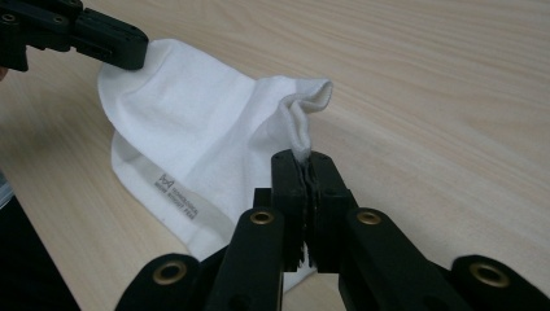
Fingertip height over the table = 6.8 cm
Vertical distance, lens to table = 17.0 cm
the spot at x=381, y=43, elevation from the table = 0.0 cm
